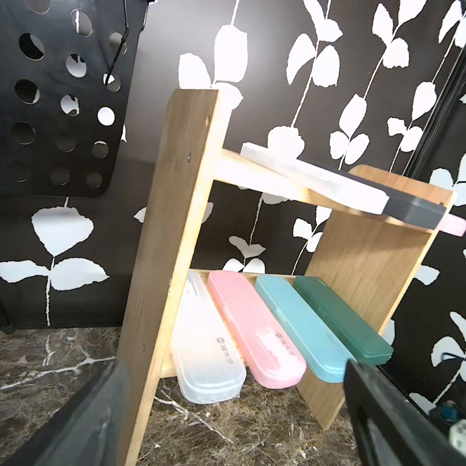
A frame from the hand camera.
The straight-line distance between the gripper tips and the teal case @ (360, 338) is 0.387 m.
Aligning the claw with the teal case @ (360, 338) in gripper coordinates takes 0.192 m to the right and 0.245 m down.
